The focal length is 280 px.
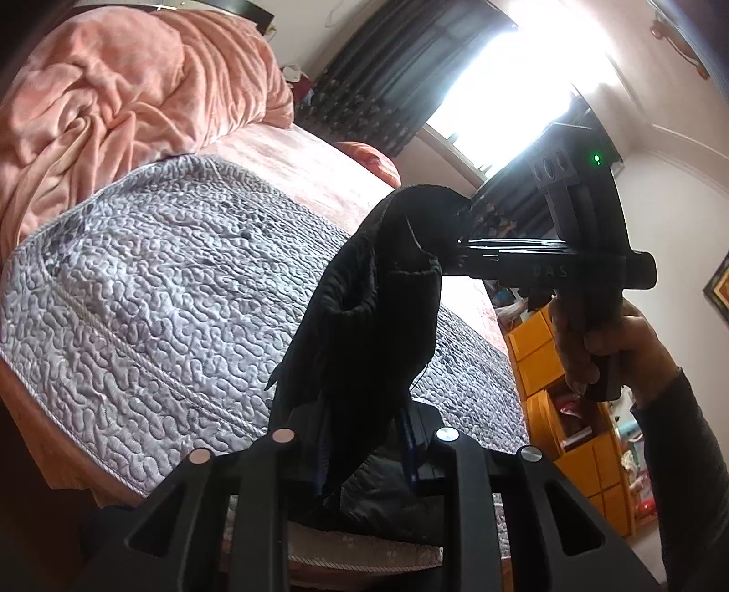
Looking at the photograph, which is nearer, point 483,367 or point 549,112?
point 483,367

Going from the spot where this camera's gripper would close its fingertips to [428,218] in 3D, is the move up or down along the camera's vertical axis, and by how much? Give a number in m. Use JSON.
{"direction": "up", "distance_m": 0.087}

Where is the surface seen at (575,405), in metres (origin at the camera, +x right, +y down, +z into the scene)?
(1.637, 0.744, 1.601)

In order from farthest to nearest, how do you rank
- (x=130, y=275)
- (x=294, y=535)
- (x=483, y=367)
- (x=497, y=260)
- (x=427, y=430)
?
1. (x=483, y=367)
2. (x=130, y=275)
3. (x=294, y=535)
4. (x=497, y=260)
5. (x=427, y=430)

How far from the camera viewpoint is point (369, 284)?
106mm

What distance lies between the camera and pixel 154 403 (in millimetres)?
272

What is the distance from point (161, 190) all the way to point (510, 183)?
11.431ft

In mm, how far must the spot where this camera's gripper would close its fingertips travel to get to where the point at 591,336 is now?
165

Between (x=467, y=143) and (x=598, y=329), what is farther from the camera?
(x=467, y=143)

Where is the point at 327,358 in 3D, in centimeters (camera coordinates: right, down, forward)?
(-1.3, 1.8, 10.1)

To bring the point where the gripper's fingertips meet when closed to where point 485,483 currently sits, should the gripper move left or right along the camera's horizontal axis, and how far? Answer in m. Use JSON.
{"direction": "right", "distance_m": 0.032}

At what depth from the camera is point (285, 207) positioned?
2.307 ft

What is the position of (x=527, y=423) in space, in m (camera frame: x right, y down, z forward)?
(1.214, 0.846, 1.688)

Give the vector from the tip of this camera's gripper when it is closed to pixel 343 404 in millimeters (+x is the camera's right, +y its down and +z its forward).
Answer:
(-7, 3, -24)

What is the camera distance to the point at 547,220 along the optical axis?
3031mm

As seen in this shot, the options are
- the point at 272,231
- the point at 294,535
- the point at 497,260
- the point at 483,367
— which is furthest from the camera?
the point at 483,367

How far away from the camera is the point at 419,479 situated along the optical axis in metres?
0.066

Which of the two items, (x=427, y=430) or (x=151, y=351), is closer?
(x=427, y=430)

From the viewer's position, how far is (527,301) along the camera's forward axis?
250.9cm

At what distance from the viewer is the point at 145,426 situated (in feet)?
0.810

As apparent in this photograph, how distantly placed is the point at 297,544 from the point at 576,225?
0.455 m

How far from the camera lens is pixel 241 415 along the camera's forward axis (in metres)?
0.344

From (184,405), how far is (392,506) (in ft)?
1.048

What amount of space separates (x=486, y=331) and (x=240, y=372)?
94.6 cm

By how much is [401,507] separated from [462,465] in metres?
0.365

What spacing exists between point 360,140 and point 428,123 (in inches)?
32.25

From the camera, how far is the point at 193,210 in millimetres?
474
